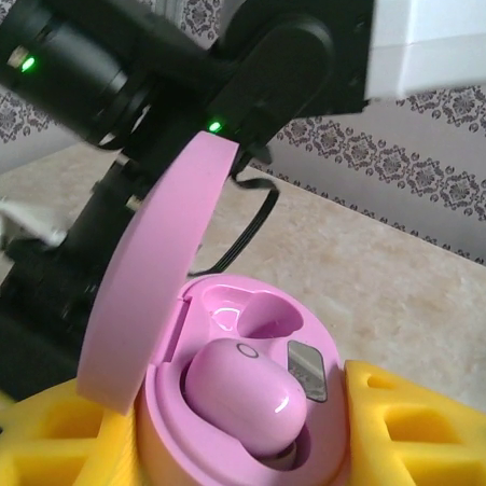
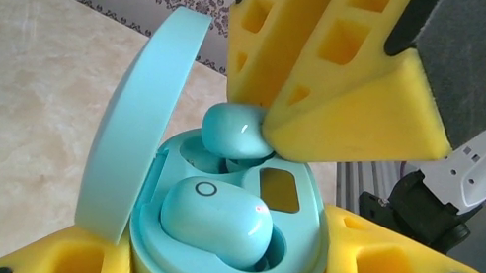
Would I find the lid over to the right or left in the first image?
left
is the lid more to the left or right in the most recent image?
left
